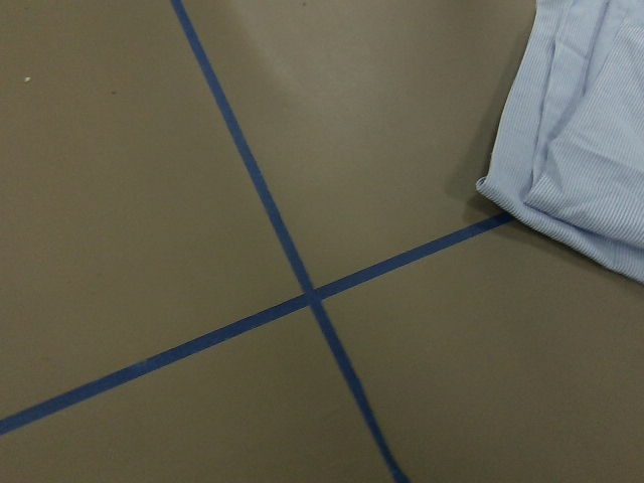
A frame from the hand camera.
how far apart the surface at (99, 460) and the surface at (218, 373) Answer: Estimated: 0.094m.
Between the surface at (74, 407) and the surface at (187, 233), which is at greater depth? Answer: I think the surface at (187, 233).
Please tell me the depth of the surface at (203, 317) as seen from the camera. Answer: The camera is 0.353m from the surface at (203, 317).
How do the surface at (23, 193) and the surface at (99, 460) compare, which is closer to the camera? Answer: The surface at (99, 460).
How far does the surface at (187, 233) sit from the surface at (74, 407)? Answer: 0.146m or so.
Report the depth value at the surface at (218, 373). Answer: Maybe 0.339m.
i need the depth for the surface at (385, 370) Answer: It's roughly 0.351m from the lens.
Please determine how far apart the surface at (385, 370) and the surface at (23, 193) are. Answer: I get 0.318m.
